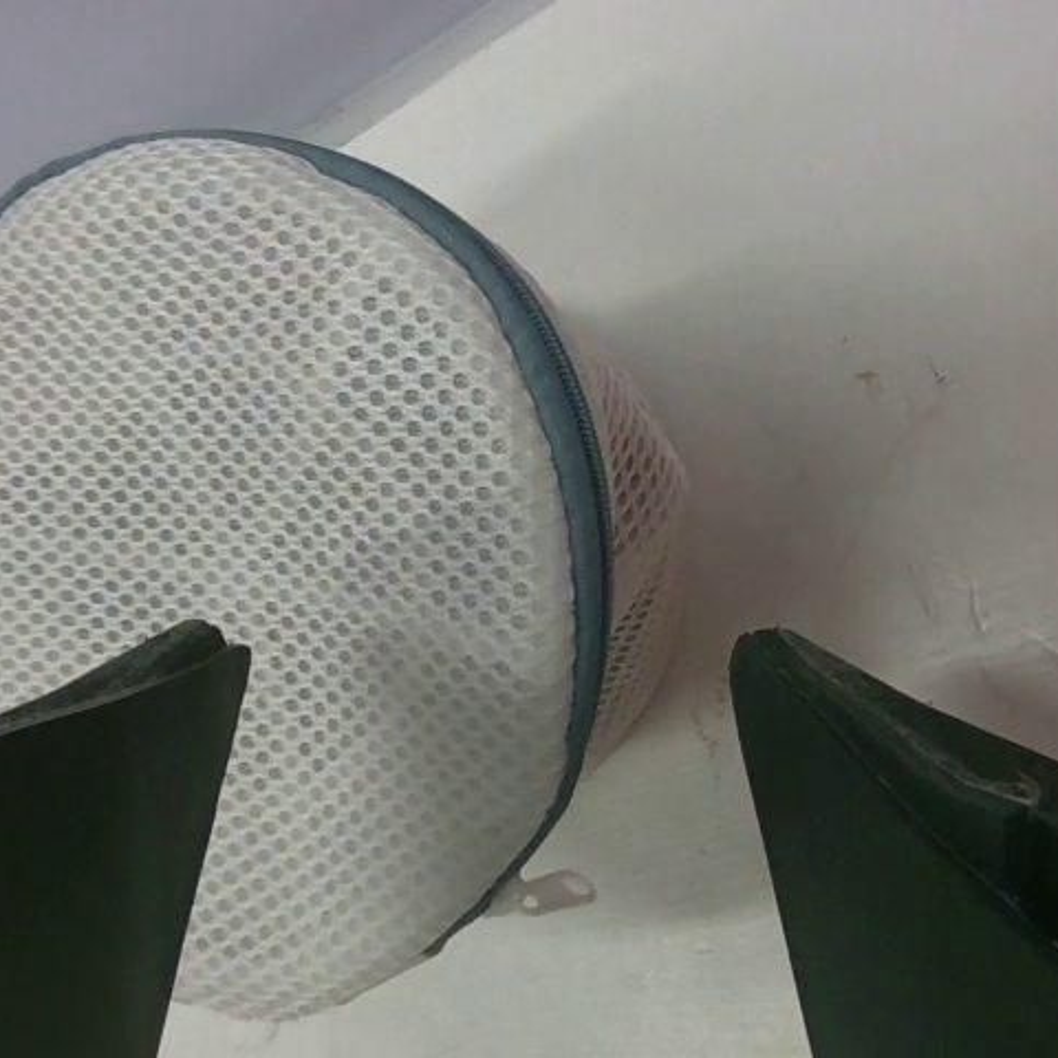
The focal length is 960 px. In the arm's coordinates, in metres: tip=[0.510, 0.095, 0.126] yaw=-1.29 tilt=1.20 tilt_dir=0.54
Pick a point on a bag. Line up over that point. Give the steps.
Bag: at (236, 530)
Going straight down, the gripper lands at: (487, 645)
Gap right in the image: about -0.051 m
Gap up in the image: about 0.025 m
Image right, in the arm's axes = (cos(yaw), sin(yaw)) = (cos(-1.29), sin(-1.29)) = (0.277, -0.961)
Image up, in the arm's axes = (-sin(yaw), cos(yaw)) = (0.961, 0.277)
Move = gap right * image right + gap up * image up = -0.051 * (0.277, -0.961) + 0.025 * (0.961, 0.277) = (0.010, 0.056) m
Goal = tip + move = (0.510, 0.095) + (0.010, 0.056) = (0.520, 0.151) m
Length of the move = sqrt(0.010^2 + 0.056^2) = 0.057 m
Lined up before moving (within 0.02 m)? 0.057 >= 0.02, so no
